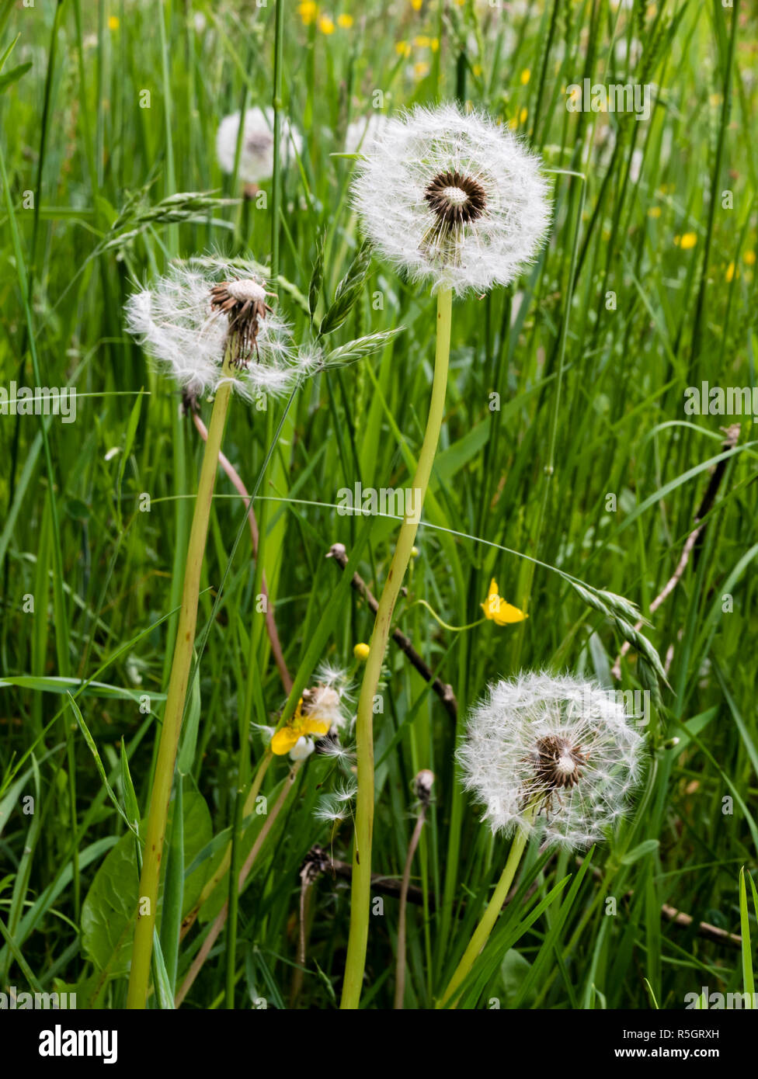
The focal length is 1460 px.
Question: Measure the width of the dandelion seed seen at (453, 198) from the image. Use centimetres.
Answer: roughly 4.7 centimetres

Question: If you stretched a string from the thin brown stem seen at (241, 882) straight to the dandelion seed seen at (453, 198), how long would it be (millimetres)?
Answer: I get 189 millimetres.

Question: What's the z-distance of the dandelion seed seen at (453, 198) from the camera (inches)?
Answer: Its depth is about 13.4 inches.

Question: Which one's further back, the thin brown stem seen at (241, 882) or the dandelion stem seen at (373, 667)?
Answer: The thin brown stem is the more distant one.

